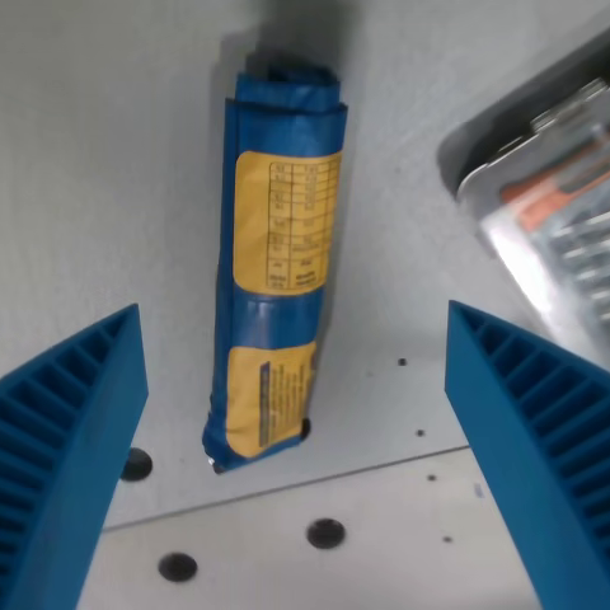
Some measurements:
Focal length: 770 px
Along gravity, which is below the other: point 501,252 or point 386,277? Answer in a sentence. Point 386,277 is lower.
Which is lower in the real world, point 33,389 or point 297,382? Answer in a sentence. It's point 297,382.
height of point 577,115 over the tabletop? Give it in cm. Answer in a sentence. It's 1.6 cm up.
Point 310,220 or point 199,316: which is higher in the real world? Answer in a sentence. Point 310,220 is higher.
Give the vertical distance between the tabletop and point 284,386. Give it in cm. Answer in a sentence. Its height is 2.7 cm.
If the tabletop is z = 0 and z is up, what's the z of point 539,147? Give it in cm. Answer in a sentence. Its height is 1.6 cm.
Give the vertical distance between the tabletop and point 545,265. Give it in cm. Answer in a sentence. Its height is 2.1 cm.
